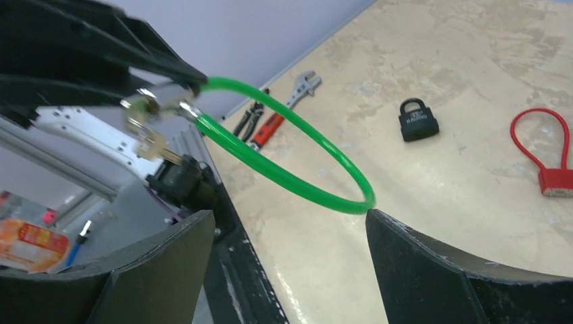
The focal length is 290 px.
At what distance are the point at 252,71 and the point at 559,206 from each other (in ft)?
2.287

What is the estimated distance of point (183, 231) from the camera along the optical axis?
0.349 feet

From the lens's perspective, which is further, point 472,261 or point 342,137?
point 342,137

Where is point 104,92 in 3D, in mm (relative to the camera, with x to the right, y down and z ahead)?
(-127, -50, 196)

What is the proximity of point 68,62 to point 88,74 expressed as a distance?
0.48 inches

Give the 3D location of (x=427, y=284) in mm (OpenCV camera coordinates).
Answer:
(37, 32, 80)

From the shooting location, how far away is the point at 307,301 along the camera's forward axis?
0.429 meters

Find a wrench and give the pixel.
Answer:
(301, 88)

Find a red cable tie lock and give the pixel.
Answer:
[547, 155]

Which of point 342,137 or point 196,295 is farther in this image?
point 342,137

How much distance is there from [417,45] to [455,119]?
21.7 cm

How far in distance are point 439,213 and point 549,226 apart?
0.393 feet

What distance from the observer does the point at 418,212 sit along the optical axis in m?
0.427

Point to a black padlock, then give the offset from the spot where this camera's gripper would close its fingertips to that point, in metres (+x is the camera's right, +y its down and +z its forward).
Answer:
[417,121], offset (0.209, -0.099, 0.332)

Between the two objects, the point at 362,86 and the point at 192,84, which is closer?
the point at 192,84

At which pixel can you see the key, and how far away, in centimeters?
(138,108), 17.3 centimeters

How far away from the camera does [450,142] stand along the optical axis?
0.464 metres

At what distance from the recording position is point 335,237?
46.4 centimetres

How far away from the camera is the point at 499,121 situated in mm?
446

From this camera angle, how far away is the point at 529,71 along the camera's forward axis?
1.540 feet

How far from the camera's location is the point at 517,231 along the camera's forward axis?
0.361 meters
